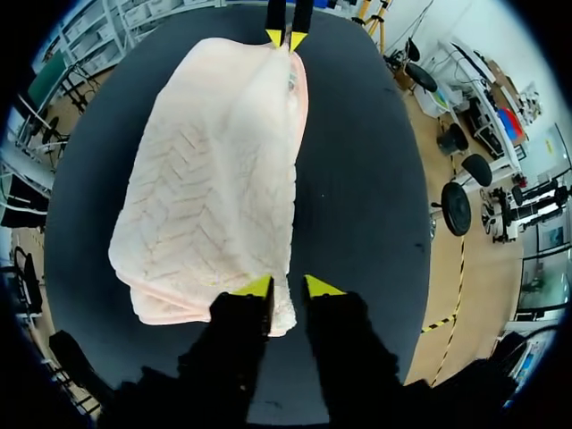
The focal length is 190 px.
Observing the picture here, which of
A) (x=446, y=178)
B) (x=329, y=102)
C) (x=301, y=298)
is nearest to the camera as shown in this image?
(x=301, y=298)

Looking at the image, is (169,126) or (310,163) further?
(310,163)

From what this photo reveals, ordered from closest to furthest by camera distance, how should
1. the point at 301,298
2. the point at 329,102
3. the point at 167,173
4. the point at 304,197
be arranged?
the point at 167,173 → the point at 301,298 → the point at 304,197 → the point at 329,102

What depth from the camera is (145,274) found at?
0.105 meters

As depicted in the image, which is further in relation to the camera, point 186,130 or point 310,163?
point 310,163

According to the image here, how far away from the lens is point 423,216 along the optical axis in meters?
0.209

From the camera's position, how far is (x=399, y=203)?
20.7 centimetres

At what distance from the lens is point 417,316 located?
0.584 ft

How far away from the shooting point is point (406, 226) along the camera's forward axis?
202 millimetres

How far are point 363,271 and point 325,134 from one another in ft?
0.537

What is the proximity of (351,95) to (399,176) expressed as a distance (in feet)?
0.474

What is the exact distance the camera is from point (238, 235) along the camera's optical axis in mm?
129

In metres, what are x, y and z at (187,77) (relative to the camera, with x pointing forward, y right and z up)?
(0.160, -0.125, 0.163)

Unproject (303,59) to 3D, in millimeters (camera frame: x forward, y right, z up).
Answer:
(248, 23, 265)

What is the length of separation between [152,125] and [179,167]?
0.251 feet

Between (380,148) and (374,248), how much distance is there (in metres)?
0.131

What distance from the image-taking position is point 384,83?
10.51 inches

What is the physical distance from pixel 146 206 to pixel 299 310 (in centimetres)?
16.7

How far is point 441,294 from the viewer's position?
97.9cm

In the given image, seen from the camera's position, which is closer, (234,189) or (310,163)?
(234,189)

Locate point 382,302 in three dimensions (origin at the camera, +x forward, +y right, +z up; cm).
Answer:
(17.7, 10.4, -10.3)

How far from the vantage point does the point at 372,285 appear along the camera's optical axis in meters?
0.180
